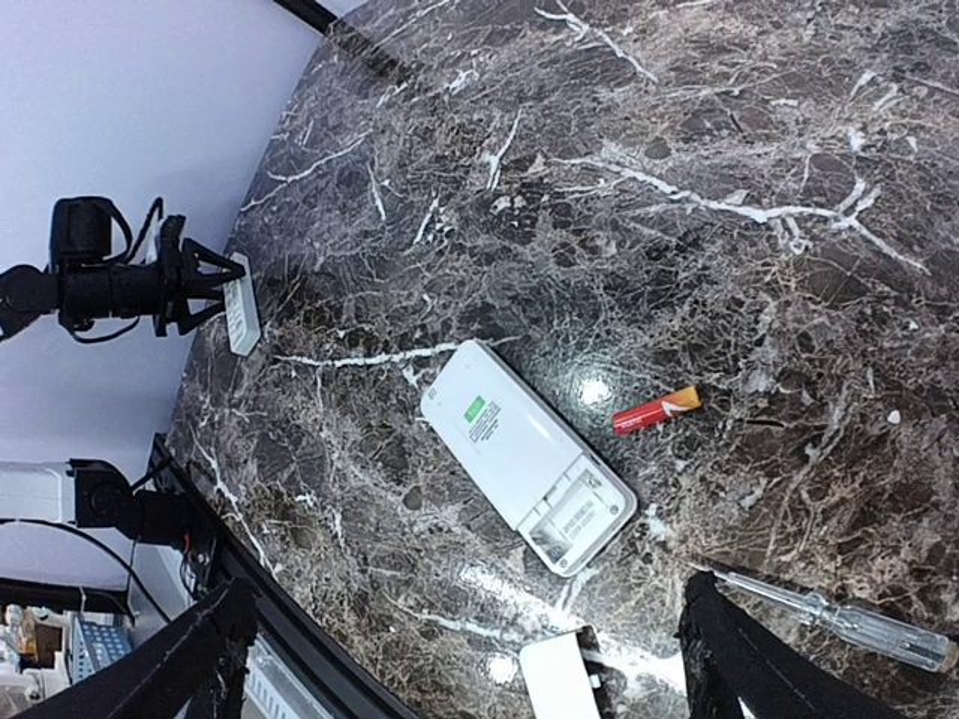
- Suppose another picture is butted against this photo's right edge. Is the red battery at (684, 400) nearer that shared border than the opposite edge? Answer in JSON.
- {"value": "yes"}
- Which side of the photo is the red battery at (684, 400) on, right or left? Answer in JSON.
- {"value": "right"}
